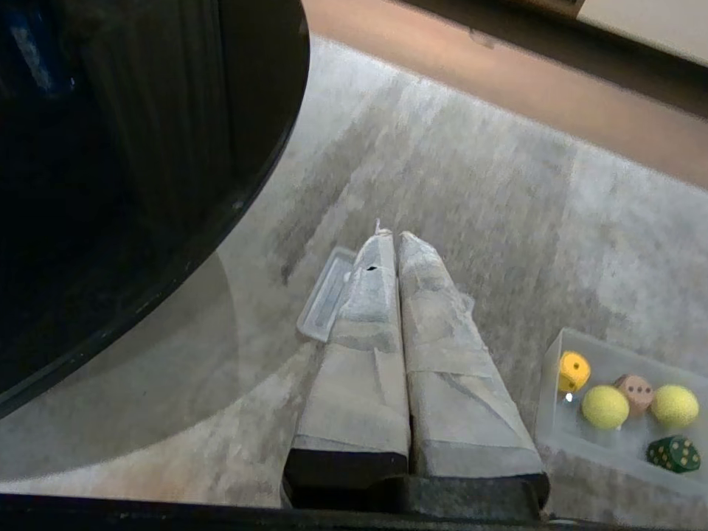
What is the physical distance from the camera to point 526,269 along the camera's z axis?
0.93m

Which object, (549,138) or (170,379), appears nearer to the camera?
(170,379)

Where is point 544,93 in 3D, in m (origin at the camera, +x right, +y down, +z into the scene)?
(0.505, -0.456, 1.274)

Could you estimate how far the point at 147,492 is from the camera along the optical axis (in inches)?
24.44

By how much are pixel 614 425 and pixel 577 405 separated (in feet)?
0.21

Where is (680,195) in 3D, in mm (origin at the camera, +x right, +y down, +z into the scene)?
(763, -163, 1120)

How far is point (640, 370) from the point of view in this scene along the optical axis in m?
0.78

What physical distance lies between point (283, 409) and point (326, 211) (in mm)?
394

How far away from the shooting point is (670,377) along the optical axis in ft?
2.54

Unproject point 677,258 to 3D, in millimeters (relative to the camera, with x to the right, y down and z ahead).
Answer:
(678, -14, 1003)

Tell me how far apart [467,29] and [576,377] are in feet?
3.54

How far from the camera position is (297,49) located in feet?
1.63

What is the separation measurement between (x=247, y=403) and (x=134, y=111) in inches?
17.66

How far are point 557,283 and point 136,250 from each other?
0.80 meters

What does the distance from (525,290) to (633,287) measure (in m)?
0.23

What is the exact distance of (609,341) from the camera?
2.828ft

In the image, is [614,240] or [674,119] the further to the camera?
[674,119]

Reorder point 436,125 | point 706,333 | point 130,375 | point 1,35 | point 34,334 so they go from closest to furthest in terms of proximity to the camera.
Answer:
point 34,334, point 1,35, point 130,375, point 706,333, point 436,125

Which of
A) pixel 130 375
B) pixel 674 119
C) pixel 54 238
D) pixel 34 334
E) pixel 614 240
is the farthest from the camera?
pixel 674 119

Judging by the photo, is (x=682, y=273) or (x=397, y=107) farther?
(x=397, y=107)

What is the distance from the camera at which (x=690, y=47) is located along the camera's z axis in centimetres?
125.0

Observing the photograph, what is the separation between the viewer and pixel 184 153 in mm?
393

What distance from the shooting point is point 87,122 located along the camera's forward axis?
40.0 centimetres
